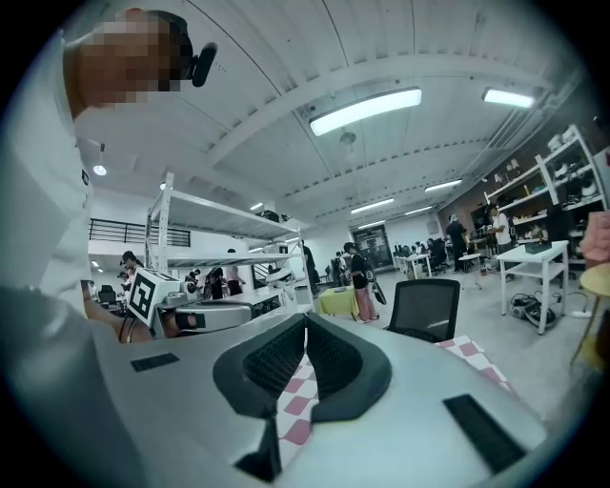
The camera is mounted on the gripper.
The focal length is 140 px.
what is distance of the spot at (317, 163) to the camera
about 232.9 centimeters
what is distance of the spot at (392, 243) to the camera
about 506.0 centimeters
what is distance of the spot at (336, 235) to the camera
about 499.1 centimeters
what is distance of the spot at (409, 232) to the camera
about 482.1 centimeters
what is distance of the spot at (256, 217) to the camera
about 155.1 centimeters
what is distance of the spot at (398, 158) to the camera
about 233.5 centimeters
